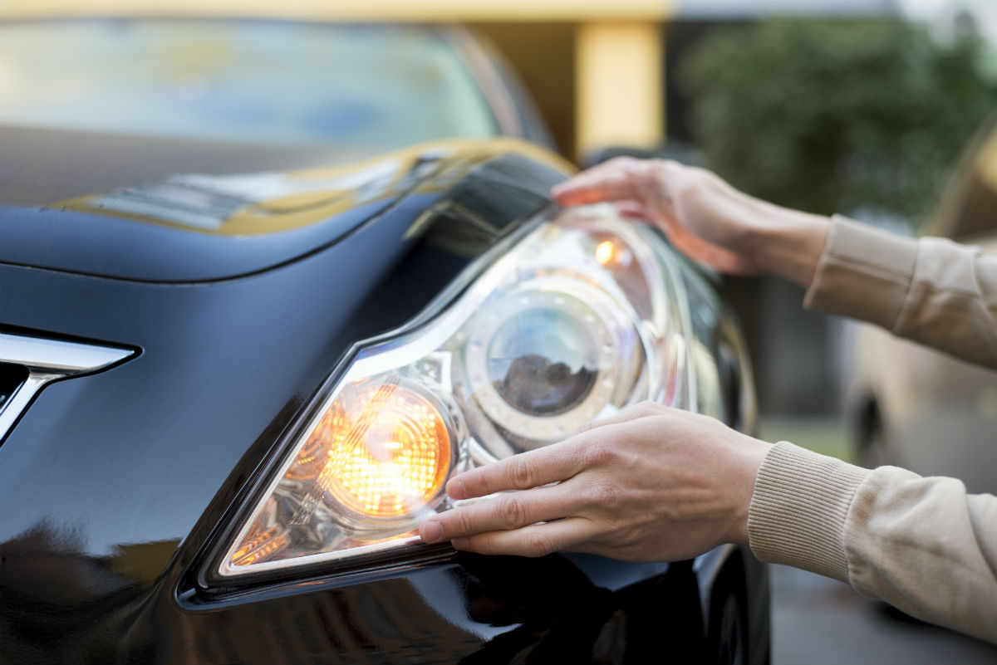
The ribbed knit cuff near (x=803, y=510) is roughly 66 millimeters across.
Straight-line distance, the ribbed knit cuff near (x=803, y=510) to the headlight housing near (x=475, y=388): 195 millimeters.
